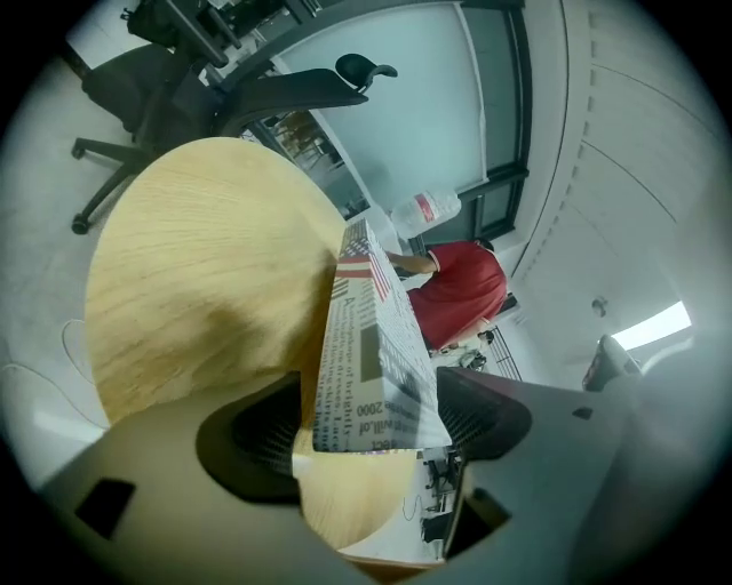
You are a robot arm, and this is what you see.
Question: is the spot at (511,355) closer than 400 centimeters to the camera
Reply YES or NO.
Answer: NO

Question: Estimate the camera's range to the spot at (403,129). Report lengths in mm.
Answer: That's 986 millimeters.

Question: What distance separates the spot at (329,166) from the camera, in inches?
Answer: The depth is 46 inches.

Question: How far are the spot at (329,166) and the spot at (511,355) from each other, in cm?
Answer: Around 927 centimeters.

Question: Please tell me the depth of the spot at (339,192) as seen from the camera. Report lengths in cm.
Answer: Depth: 138 centimeters.

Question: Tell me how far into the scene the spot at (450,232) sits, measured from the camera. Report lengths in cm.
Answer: The camera is 209 centimeters from the spot at (450,232).

